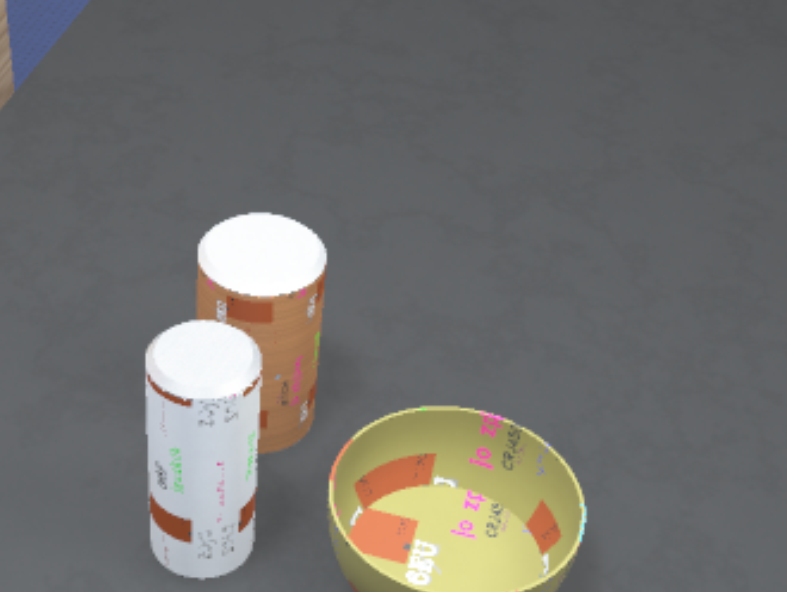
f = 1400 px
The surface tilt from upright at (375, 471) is 17 degrees.
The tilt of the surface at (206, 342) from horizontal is 0 degrees.
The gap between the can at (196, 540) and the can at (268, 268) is 3.8 centimeters.
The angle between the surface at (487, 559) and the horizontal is 0 degrees.
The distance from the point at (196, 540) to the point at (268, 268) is 14.0 centimeters.
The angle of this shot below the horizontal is 39 degrees.
